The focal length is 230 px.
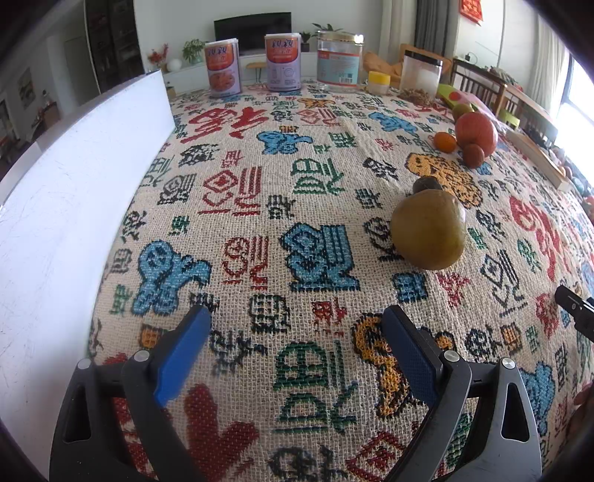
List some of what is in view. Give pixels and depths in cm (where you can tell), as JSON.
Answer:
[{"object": "patterned tablecloth", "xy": [259, 185], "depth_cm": 18.1}, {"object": "big red fruit", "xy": [475, 128]}, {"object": "small dark fruit", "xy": [426, 183], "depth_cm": 14.0}, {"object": "brown-green pear", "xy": [428, 229], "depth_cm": 10.2}, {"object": "small red-brown fruit", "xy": [473, 156], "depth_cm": 19.7}, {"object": "clear container", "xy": [422, 76]}]

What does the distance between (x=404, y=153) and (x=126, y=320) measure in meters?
0.290

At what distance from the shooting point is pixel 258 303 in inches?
4.72

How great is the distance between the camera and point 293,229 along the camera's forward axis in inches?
5.93

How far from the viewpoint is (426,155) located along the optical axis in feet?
0.712

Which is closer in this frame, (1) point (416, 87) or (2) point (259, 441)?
(2) point (259, 441)

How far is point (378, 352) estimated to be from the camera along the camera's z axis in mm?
102

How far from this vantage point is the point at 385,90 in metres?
0.359

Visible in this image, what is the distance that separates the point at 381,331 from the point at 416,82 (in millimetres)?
490

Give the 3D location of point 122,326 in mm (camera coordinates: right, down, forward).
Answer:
(-107, 50, 107)

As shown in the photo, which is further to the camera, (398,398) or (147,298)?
(147,298)

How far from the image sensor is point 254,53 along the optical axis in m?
1.901

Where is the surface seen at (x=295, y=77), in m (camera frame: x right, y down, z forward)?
(0.002, -0.307, 0.336)

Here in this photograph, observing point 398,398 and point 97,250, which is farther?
point 97,250

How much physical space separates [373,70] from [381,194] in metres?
1.935

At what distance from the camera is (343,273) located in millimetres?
130

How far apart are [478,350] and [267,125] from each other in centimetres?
30.2

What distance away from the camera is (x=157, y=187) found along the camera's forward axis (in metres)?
0.187
